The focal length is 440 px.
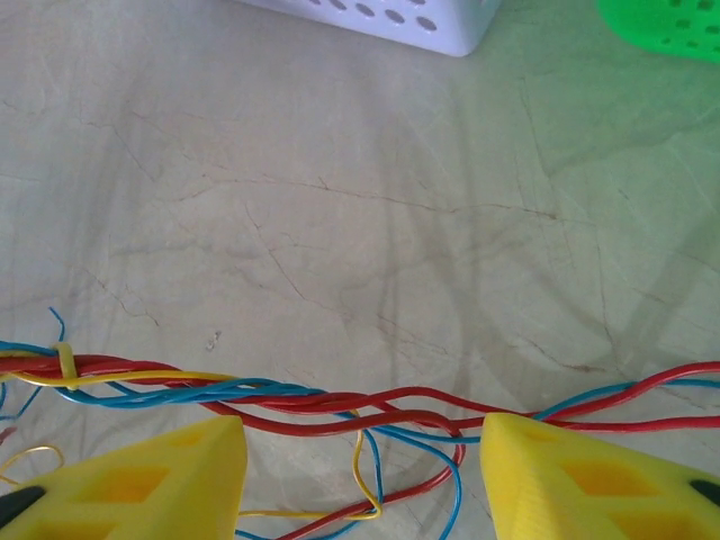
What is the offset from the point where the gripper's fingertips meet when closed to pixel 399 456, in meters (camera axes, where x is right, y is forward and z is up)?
(0.016, 0.073, -0.034)

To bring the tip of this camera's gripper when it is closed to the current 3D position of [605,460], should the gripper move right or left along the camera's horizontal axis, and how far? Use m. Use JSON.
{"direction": "right", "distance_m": 0.039}

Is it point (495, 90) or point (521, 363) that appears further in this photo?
point (495, 90)

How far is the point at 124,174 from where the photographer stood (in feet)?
0.86

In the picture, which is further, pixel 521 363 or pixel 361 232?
pixel 361 232

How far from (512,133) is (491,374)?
0.301ft

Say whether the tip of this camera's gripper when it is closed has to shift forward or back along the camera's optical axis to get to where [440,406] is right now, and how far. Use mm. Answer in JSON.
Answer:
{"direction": "forward", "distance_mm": 70}

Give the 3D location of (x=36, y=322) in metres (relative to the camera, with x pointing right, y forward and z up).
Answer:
(-0.197, 0.271, -0.031)

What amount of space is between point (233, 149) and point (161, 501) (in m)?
0.20

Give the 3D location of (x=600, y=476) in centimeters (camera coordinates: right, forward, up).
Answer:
(4.0, 7.1, -3.3)

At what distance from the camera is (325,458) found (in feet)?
0.58

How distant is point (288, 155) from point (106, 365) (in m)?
0.13

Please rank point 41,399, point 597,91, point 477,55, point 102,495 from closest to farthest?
point 102,495, point 597,91, point 477,55, point 41,399

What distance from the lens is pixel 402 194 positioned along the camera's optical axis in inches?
7.26

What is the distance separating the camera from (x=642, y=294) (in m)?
0.14

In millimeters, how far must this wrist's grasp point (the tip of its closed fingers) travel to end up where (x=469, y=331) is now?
83

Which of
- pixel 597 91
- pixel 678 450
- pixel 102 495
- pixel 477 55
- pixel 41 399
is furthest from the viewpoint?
pixel 41 399

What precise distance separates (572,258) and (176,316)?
18.3cm

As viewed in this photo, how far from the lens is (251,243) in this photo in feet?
0.70

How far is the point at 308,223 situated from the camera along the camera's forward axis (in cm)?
20.1

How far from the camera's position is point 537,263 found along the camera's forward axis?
0.16 metres

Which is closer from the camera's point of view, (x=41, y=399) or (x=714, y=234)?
(x=714, y=234)

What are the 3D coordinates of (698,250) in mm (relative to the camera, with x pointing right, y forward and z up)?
(109, 139, 7)

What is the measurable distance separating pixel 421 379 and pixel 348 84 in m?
0.14

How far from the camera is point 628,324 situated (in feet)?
0.47

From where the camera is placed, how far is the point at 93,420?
0.773 feet

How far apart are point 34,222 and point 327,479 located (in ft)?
0.85
